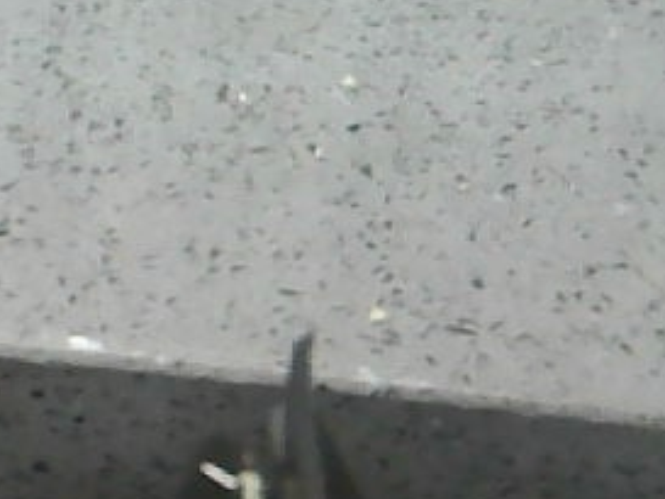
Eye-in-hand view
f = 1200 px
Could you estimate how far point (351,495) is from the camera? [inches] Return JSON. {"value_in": 3.9}
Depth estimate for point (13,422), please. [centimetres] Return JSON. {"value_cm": 16.9}
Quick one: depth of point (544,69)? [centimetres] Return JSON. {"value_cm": 22.7}
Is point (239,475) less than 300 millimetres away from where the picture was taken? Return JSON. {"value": true}
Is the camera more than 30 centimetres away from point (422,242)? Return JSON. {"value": false}
